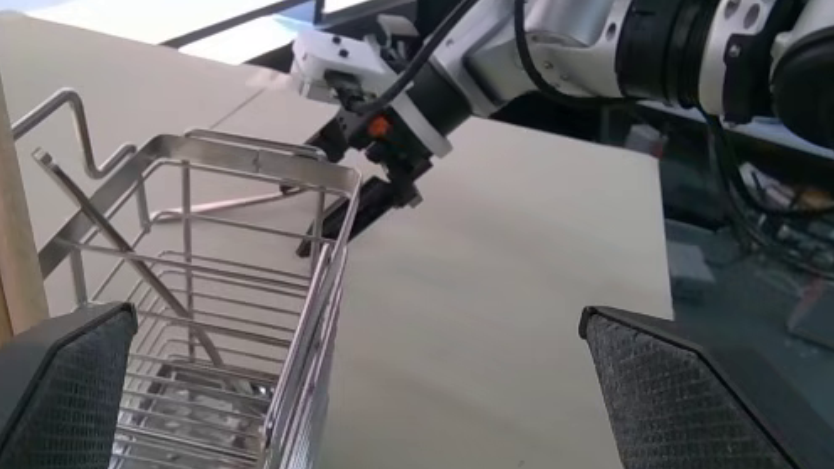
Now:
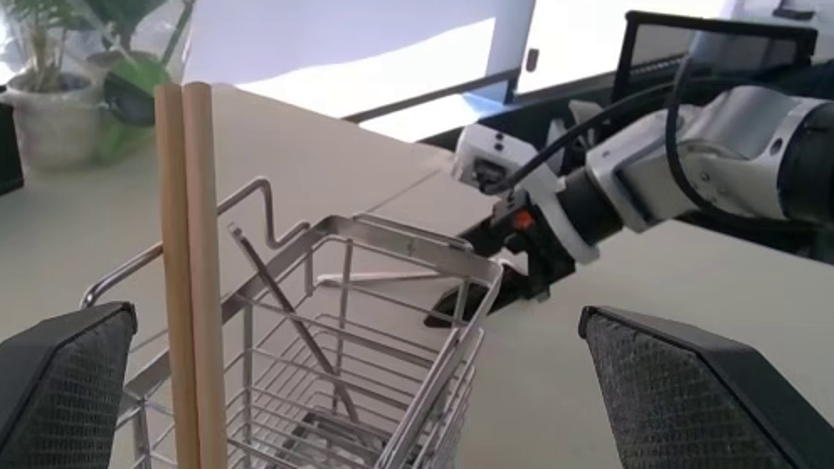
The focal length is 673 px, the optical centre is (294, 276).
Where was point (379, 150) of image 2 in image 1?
[200, 74]
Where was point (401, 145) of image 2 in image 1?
[224, 67]
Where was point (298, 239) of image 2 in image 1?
[124, 166]
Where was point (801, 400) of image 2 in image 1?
on the gripper
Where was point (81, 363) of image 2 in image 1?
on the gripper
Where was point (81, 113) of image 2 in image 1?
out of view
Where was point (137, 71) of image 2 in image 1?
out of view
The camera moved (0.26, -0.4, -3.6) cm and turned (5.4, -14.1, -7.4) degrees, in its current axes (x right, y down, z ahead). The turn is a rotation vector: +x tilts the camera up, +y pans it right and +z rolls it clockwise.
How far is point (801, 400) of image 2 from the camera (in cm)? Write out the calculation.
Match in image 1: it moves with the camera, so can't triangulate
Depth ~ 6.7 cm
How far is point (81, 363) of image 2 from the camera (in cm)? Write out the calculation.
Match in image 1: it moves with the camera, so can't triangulate
Depth ~ 8.0 cm
